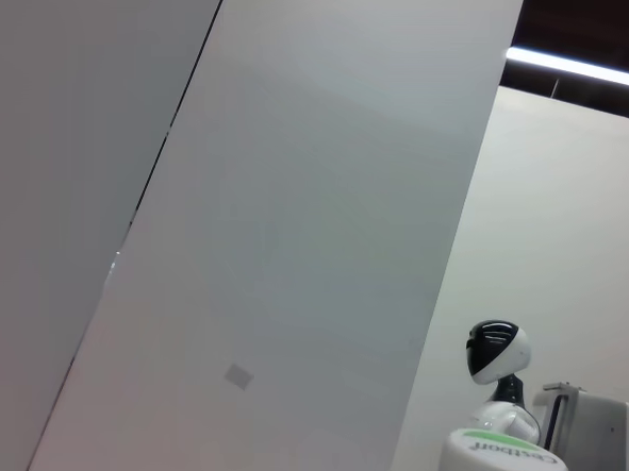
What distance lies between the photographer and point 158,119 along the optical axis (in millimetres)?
839

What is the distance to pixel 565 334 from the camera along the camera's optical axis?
2746 millimetres

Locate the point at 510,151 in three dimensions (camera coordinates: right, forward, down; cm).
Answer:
(89.2, 297.0, -38.4)

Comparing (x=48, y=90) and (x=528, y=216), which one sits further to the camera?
(x=528, y=216)

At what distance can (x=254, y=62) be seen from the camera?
0.90 metres

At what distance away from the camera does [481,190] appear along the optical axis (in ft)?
9.52

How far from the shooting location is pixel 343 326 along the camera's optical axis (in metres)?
0.81

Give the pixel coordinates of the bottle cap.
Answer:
[502,458]

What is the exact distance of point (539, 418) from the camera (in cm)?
201.8

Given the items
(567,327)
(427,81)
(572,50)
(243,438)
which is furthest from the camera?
(572,50)

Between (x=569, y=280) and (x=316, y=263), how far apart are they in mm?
2270

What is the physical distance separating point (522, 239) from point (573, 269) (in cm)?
24.7

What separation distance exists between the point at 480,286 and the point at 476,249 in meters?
0.16

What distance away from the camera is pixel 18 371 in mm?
694

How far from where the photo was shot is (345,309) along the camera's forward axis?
81.3 cm

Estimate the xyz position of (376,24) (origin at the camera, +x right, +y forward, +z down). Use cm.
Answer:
(8.6, 91.2, -29.5)

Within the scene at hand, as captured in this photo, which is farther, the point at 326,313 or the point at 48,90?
the point at 326,313

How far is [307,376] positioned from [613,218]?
2497mm
